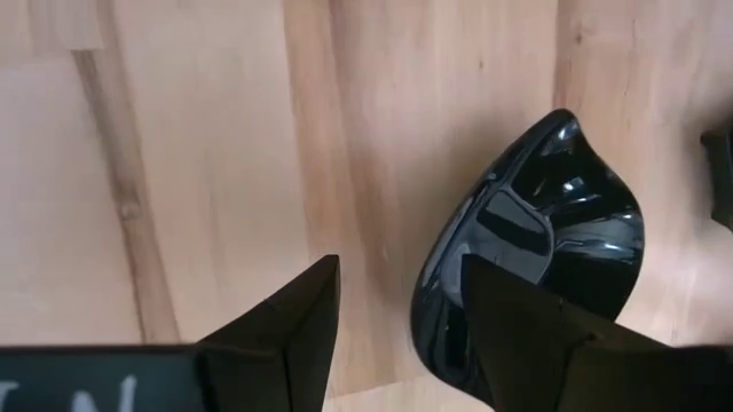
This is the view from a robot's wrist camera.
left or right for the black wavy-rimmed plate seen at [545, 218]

right

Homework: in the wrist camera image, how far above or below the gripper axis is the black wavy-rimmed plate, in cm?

1.2 up

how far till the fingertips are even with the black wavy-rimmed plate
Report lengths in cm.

1.4

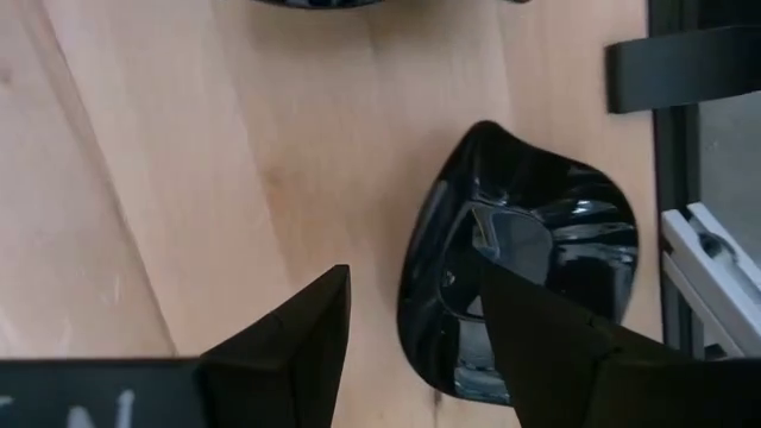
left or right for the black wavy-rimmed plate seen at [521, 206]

right

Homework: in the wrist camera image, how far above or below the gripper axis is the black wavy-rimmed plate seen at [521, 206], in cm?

1.9 up

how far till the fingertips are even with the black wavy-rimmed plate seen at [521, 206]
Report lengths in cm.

1.3

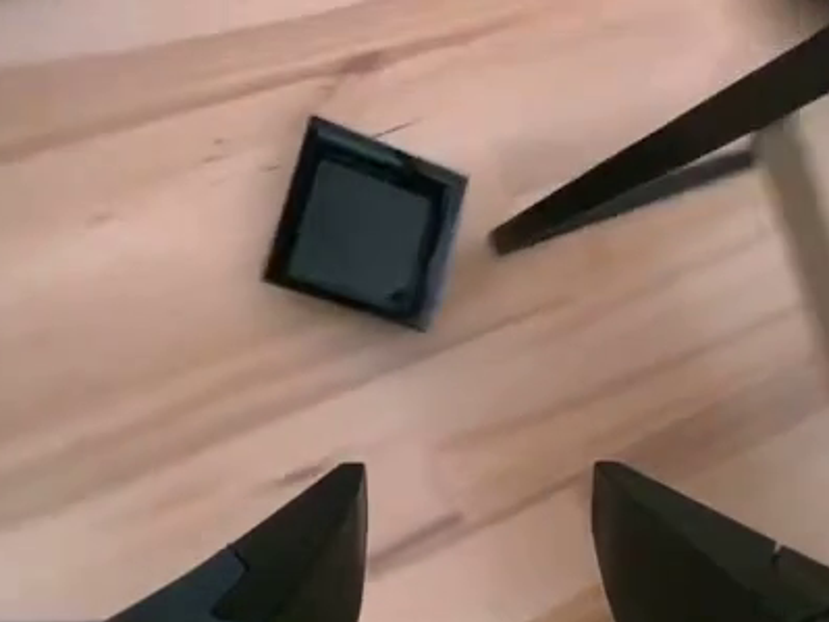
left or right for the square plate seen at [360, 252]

left

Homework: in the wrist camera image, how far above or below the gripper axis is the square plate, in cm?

1.4 up

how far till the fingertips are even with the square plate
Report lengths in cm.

15.5

